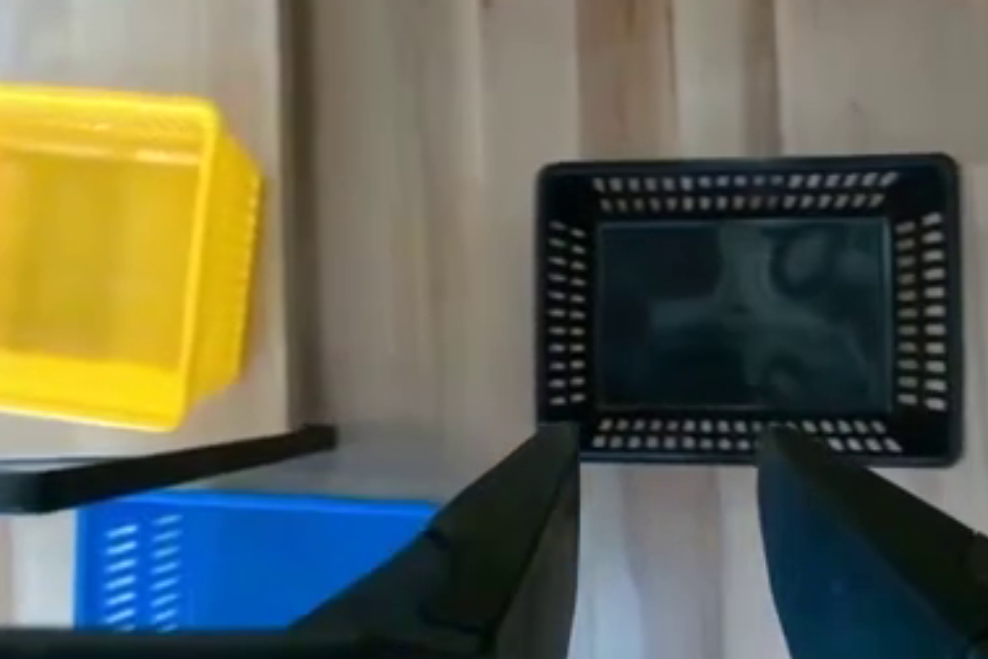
Prompt: To center the blue basket at (215,560) on the gripper's axis, what sideways and vertical motion is required?
A. 19.2 cm to the right and 18.2 cm up B. 19.2 cm to the right and 18.2 cm down C. 19.2 cm to the left and 18.2 cm up D. 19.2 cm to the left and 18.2 cm down
Response: D. 19.2 cm to the left and 18.2 cm down

Prompt: How far ahead of your fingertips is the yellow basket at (30,254), counting only the way the gripper faces?
A. 24.6 cm B. 14.9 cm
Response: A. 24.6 cm

Prompt: Determine the left-right offset of the yellow basket at (30,254) from the fingertips.
A. 25.6 cm to the left B. 25.6 cm to the right
Response: A. 25.6 cm to the left

Prompt: Would the black basket at (748,281) remain out ahead of the end effector after it moves 40 cm forward?
A. No B. Yes
Response: A. No

